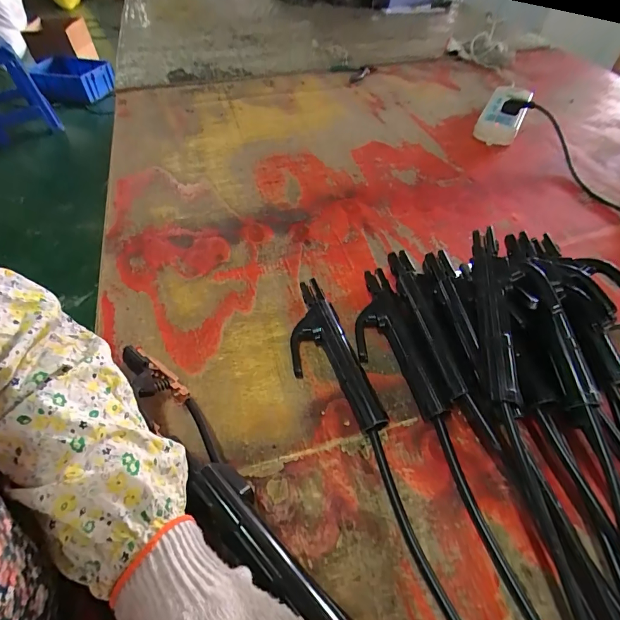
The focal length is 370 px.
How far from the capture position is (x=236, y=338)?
0.429 metres

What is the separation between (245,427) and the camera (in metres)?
0.367

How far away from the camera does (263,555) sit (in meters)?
0.259

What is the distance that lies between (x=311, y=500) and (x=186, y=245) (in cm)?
37.7

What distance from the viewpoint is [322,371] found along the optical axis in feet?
1.342

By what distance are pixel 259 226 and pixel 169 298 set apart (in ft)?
0.567

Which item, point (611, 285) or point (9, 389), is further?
point (611, 285)

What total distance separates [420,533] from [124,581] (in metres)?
0.228

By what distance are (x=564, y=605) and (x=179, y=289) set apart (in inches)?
18.88

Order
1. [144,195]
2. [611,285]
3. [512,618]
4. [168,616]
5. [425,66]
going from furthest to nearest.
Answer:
[425,66] → [144,195] → [611,285] → [512,618] → [168,616]

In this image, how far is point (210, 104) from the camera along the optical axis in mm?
796

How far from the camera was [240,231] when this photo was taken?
21.25 inches

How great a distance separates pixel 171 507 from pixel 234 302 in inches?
10.44

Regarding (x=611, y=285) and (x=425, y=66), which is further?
(x=425, y=66)

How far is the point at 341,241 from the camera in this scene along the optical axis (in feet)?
1.731

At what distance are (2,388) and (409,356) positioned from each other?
346 mm

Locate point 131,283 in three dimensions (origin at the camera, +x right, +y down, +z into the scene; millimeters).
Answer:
(-233, -35, 474)

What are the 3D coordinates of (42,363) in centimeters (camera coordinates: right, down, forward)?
(-19.3, 3.8, 26.1)

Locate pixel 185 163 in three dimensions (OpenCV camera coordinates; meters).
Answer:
(-0.224, -0.264, 0.655)

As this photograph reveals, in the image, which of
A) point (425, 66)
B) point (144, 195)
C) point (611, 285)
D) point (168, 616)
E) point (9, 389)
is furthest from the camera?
point (425, 66)

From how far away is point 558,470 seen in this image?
13.31 inches

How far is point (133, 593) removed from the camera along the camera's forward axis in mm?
203

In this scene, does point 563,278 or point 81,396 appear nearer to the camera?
point 81,396
